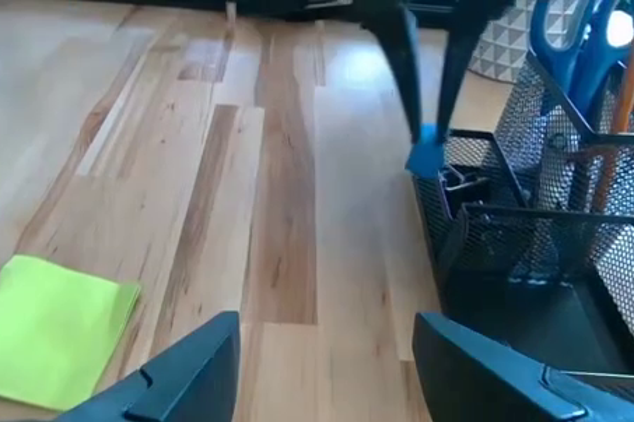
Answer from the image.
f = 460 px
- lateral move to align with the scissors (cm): right: 15.6
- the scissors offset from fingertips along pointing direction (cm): 18.8
